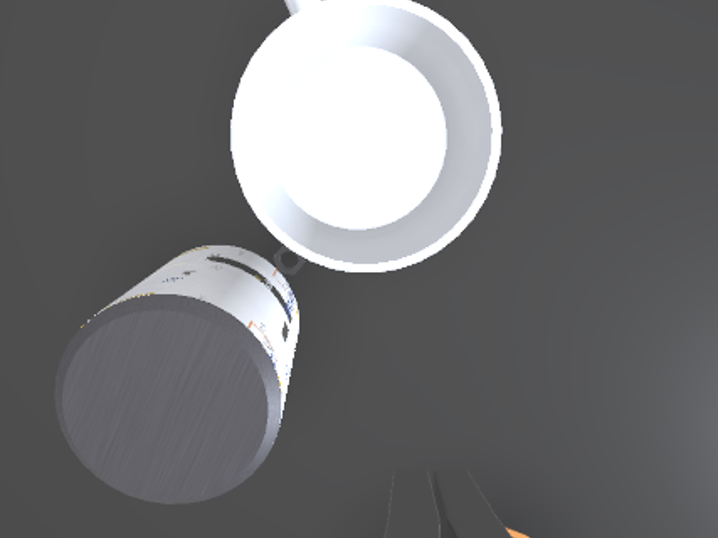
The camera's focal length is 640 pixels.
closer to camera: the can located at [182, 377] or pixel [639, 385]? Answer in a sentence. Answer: In the depth comparison of the can located at [182, 377] and pixel [639, 385], the closer one is the can located at [182, 377].
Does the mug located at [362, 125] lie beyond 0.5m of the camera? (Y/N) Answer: N
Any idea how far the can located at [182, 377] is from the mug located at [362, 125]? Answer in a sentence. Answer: The straight-line distance between the can located at [182, 377] and the mug located at [362, 125] is 0.147m.
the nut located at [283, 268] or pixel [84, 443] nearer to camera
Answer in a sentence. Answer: Between the nut located at [283, 268] and pixel [84, 443], the one more in the foreground is pixel [84, 443].
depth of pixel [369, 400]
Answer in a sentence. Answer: The camera sees pixel [369, 400] at a depth of 0.324m.
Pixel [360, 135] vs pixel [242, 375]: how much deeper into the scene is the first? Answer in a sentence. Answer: Behind pixel [242, 375], at a greater camera distance, sits pixel [360, 135], by 0.091m.
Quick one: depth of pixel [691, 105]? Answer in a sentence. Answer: The z-distance from the camera to pixel [691, 105] is 0.302m.
